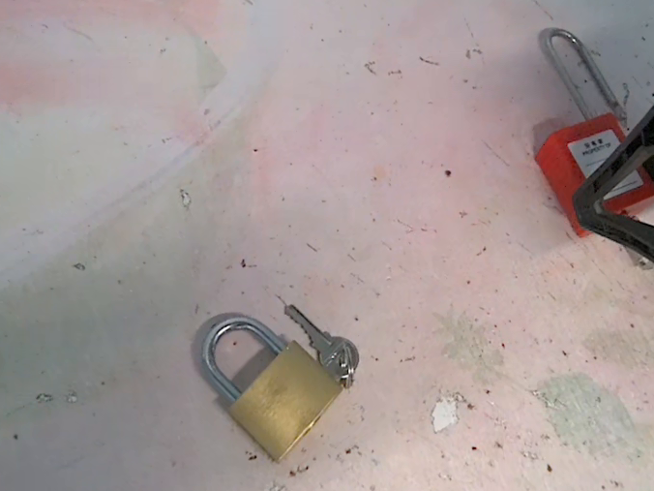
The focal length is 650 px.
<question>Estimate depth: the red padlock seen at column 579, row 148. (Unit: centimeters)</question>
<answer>Around 30.4 cm</answer>
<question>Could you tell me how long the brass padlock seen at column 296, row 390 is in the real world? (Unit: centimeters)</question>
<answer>Around 5.5 cm</answer>
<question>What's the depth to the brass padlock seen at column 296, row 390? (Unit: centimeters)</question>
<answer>Around 24.7 cm</answer>
